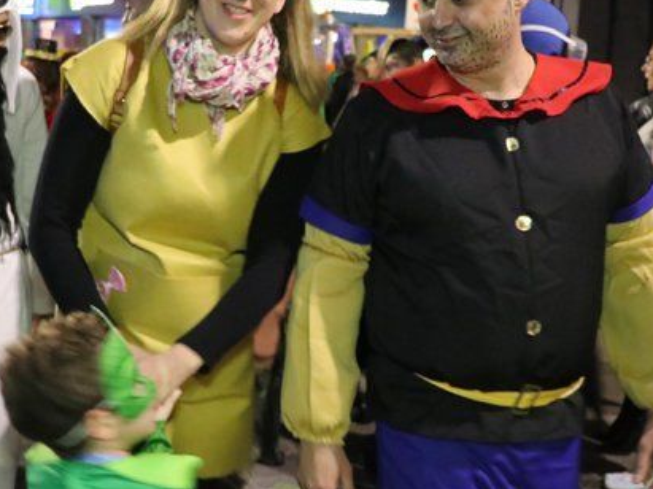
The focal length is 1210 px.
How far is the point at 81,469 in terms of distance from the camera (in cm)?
256

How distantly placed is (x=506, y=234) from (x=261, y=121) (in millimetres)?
877

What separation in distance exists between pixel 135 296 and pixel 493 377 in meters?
1.05

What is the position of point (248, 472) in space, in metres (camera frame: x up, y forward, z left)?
(-0.70, 3.69, 0.24)

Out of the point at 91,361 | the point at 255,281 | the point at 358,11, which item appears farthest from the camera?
the point at 358,11

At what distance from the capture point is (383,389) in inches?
114

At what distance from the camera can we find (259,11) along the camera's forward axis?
319 cm

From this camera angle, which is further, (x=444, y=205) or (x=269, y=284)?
(x=269, y=284)

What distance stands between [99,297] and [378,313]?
0.82 m

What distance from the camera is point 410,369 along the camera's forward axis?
112 inches

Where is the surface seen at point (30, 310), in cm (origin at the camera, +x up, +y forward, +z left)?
(-22, 395, 98)

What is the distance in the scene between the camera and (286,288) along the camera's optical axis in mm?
3400

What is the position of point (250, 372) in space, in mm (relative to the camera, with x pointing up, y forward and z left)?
(-378, 3557, 225)

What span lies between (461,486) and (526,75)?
0.96m

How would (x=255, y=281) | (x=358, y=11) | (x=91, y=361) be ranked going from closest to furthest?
(x=91, y=361)
(x=255, y=281)
(x=358, y=11)

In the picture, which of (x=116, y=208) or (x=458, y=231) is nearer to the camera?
(x=458, y=231)

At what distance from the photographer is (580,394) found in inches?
119

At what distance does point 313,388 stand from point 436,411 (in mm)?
287

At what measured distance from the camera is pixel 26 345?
259 centimetres

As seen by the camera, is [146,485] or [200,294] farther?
[200,294]

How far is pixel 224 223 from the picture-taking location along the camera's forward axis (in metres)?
3.27

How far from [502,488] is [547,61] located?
1.00 meters

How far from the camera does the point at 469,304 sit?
2.73 metres
